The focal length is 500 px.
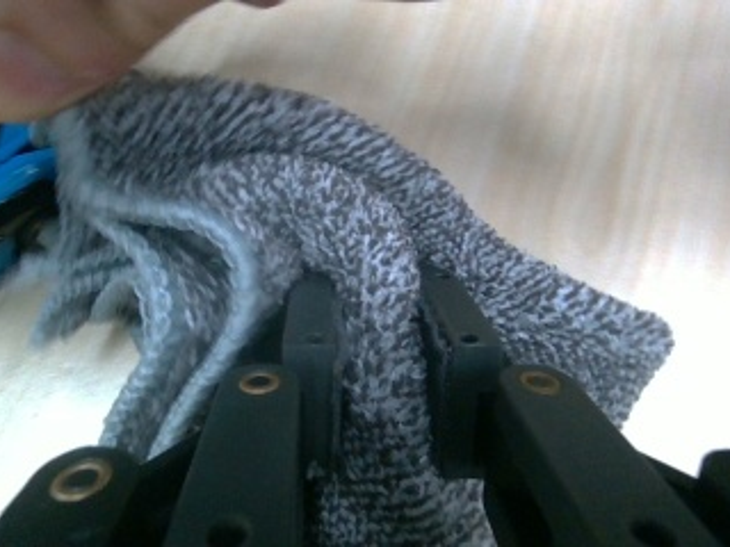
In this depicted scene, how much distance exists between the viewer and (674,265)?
6.02 inches

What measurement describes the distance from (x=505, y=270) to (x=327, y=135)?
0.043m

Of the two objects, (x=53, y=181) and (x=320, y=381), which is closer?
(x=320, y=381)

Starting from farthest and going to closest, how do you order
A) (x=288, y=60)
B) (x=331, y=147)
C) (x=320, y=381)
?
(x=288, y=60) → (x=331, y=147) → (x=320, y=381)

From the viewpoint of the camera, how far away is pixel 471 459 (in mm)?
76

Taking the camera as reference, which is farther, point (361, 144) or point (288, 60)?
point (288, 60)

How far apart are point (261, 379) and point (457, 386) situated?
28 millimetres

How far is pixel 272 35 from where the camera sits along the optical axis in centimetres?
15.2

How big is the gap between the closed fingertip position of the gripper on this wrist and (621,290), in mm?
80

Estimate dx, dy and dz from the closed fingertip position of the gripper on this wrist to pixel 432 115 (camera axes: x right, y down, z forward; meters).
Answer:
(0.020, -0.056, 0.040)

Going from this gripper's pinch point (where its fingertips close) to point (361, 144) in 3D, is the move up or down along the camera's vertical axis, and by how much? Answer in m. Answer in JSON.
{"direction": "up", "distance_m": 0.032}

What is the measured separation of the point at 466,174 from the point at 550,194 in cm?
2.6

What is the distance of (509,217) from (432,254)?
58 millimetres

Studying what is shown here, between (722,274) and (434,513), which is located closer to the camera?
(434,513)

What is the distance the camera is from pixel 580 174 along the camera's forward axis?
157 millimetres

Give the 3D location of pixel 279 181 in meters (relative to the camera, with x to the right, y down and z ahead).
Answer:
(-0.015, -0.016, 0.086)

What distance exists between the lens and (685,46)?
181 mm

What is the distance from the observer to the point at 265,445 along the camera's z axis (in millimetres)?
56

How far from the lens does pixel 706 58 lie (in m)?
0.181

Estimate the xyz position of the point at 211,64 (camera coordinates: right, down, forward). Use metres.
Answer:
(-0.047, -0.063, 0.145)

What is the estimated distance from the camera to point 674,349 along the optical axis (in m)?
0.145

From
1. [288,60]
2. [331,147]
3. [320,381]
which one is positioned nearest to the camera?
[320,381]

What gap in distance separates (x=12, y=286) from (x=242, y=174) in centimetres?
7.6

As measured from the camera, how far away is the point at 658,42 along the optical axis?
0.591 feet

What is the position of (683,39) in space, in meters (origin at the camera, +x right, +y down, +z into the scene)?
(0.111, -0.082, 0.182)

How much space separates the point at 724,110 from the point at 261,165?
0.168 metres

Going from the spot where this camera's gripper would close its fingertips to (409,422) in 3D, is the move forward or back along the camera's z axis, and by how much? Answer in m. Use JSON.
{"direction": "back", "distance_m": 0.037}
